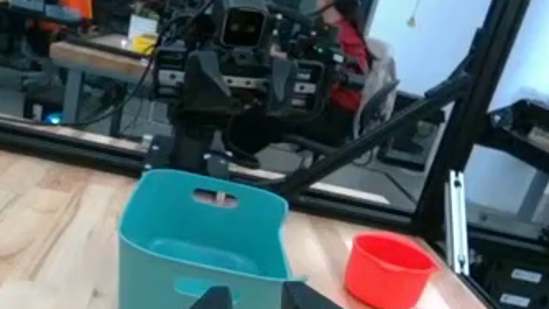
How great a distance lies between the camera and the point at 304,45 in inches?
25.36

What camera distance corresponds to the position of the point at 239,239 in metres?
0.553

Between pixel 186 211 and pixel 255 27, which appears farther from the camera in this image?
pixel 255 27

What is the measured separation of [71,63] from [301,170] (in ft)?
4.467

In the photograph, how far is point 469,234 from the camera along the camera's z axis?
805 millimetres

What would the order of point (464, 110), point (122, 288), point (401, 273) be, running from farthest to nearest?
point (464, 110), point (401, 273), point (122, 288)

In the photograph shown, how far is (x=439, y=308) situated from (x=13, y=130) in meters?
0.615

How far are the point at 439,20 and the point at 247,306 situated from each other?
3.759m

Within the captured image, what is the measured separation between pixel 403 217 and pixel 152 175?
455mm

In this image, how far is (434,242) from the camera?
0.802 m

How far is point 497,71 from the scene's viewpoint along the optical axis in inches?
30.70

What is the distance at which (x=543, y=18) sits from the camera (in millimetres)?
3642

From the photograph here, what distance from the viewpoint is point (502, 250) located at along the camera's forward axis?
0.818 metres

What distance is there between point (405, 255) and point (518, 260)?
327 mm

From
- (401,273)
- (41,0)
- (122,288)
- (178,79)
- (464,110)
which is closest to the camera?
(122,288)

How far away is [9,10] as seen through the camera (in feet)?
10.575

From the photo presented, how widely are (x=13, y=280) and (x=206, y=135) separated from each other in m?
0.367

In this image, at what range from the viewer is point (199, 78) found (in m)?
0.562

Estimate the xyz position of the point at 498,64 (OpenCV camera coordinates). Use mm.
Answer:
(298, -117, 777)

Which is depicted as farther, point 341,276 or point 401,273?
point 341,276

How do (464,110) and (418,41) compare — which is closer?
(464,110)

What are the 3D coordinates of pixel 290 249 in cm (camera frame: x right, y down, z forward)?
(1.7, 11.3, 63.6)

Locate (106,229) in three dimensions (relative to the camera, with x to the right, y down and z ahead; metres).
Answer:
(-0.181, 0.080, 0.551)
